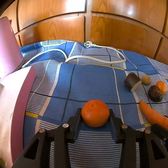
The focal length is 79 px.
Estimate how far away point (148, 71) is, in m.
0.214
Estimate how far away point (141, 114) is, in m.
0.124
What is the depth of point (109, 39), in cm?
28.5
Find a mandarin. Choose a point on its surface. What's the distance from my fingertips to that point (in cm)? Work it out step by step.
Where the fingertips would meet: pixel (94, 110), depth ≈ 13.1 cm
Mandarin: pixel (95, 113), depth ≈ 9.2 cm
Forward = object depth - fingertip depth = 9.2 - 13.1 = -3.9 cm
Right of the fingertips ≈ 0.1 cm
Down from the fingertips ≈ -0.7 cm
Distance = √(forward² + right² + down²) = √((-3.9)² + 0.1² + (-0.7)²) = 4.0 cm
